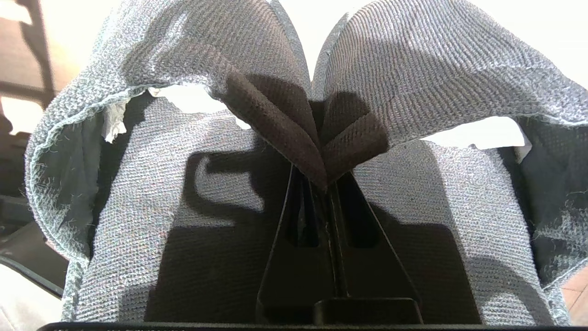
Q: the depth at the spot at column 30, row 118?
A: The distance from the camera to the spot at column 30, row 118 is 42.4cm.
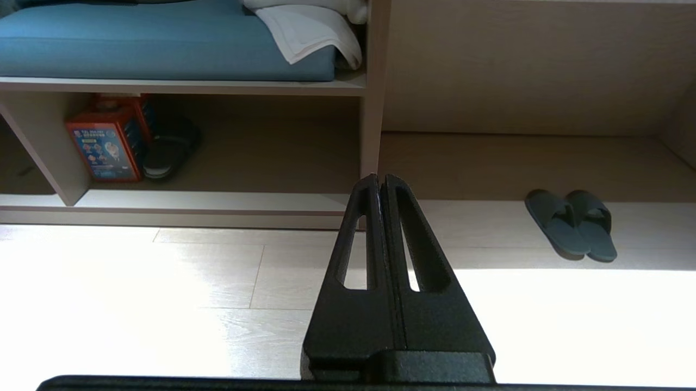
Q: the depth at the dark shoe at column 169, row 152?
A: The distance from the camera to the dark shoe at column 169, row 152 is 103.0cm.
